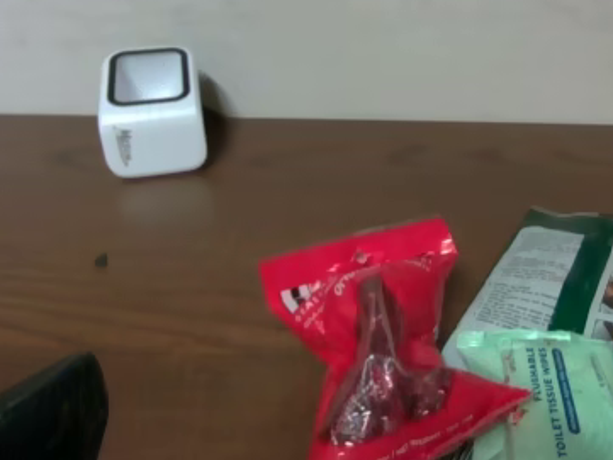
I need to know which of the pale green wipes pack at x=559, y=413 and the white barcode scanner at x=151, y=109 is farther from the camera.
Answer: The white barcode scanner is deeper.
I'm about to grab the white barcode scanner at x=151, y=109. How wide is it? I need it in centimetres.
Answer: About 8.8 centimetres.
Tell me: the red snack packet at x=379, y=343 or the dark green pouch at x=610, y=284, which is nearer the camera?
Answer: The red snack packet is in front.
